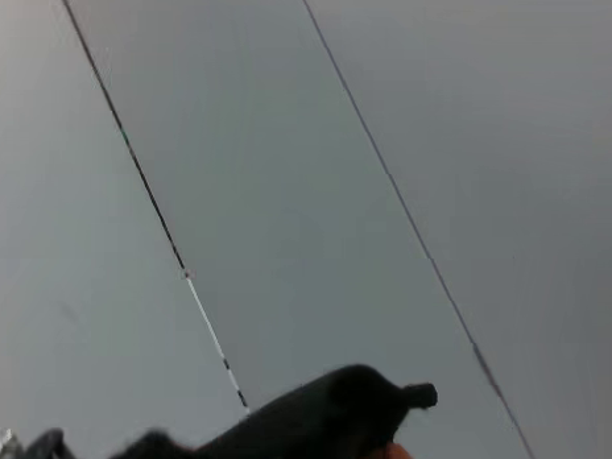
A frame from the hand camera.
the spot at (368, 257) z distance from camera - 74.5 centimeters
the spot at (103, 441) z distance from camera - 87.6 centimeters
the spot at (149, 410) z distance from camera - 91.1 centimeters
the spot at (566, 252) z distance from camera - 60.4 centimeters
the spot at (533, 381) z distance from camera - 65.3 centimeters
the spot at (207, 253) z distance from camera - 92.7 centimeters
